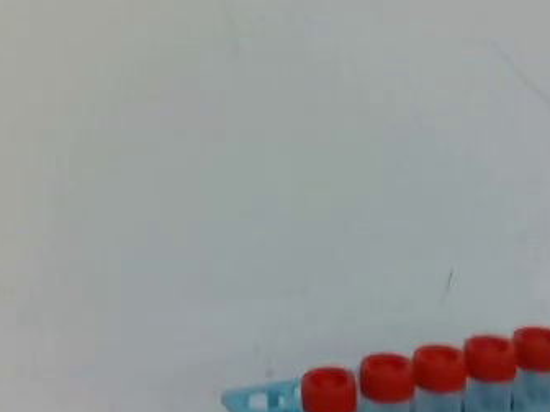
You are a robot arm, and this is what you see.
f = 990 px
- The spot at 84,376 is how far from the spot at 282,319 in centimetres? Just the number.
= 14.4
- Out of the spot at 99,283 and the spot at 323,376, which is closer in?
= spot at 323,376
- Estimate depth: the spot at 282,319. Give it in centimetres. Just the number.
= 70.6
- From this vantage point, how far off is the spot at 36,252 in centimetres? Just the number.
= 62.2
- what is distance of the spot at 84,376 to the camera
Give it in centimetres. Just the number.
= 65.5
- Give an estimate of the distance between the spot at 99,283 and the spot at 205,380. Give it in centimetres. Just the number.
= 10.9
- distance the spot at 323,376 and the spot at 36,252
Give it in centimetres. Just the number.
= 20.7
